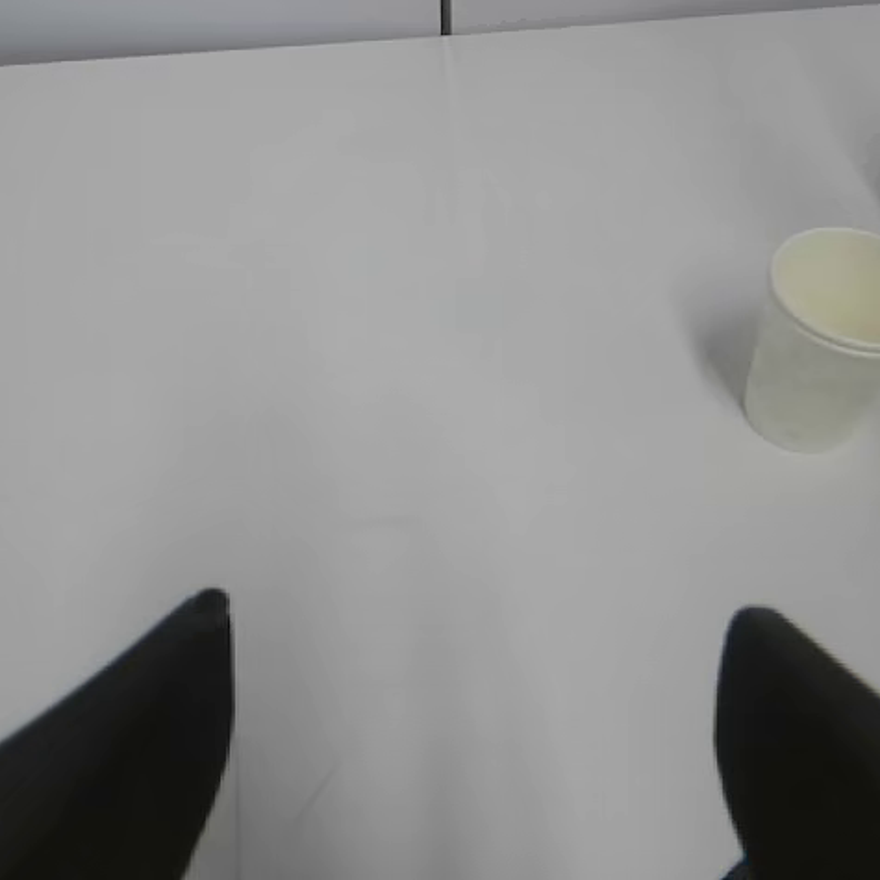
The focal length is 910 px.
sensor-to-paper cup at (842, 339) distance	37 centimeters
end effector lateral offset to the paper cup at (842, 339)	15 centimeters right
